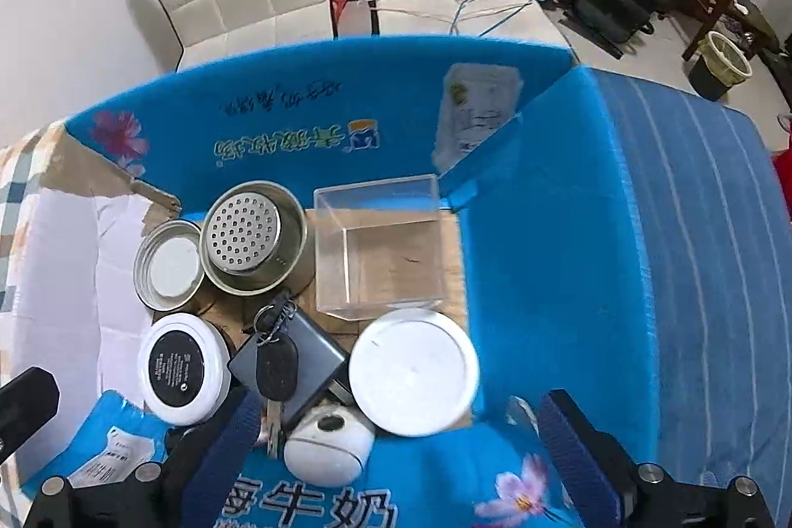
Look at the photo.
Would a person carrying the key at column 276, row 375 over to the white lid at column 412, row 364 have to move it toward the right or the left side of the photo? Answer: Right
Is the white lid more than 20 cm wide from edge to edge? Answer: No
